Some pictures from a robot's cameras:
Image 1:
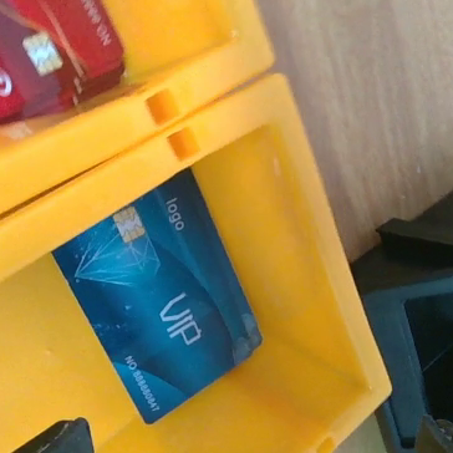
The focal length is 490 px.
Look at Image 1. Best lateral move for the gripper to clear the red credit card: right.
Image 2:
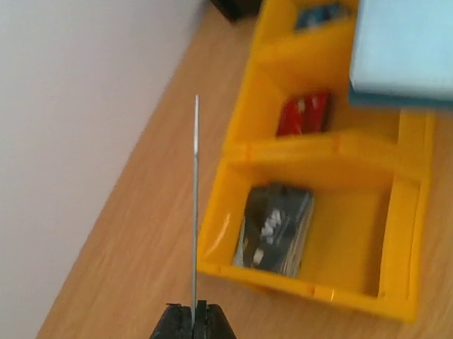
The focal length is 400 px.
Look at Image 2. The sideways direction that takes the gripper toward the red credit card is right.
